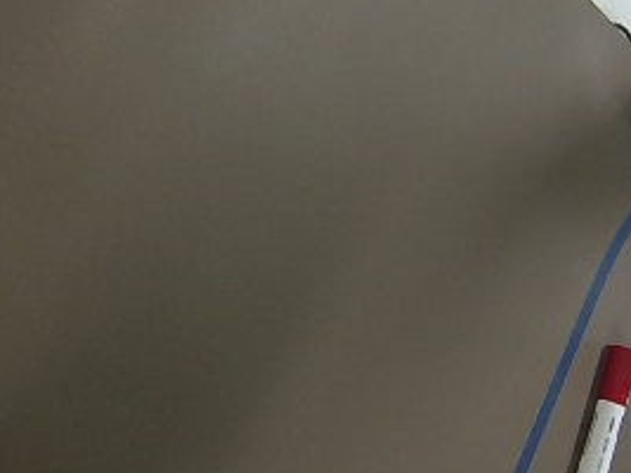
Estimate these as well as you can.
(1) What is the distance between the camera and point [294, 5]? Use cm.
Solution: About 44.0cm from the camera.
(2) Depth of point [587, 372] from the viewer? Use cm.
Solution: Roughly 62.0cm from the viewpoint.
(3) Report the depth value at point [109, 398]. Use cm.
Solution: 40.7cm or so.
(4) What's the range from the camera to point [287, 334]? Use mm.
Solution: It's roughly 463mm from the lens.
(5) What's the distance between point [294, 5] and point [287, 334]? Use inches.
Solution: roughly 5.4in
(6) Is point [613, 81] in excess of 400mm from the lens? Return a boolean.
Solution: True
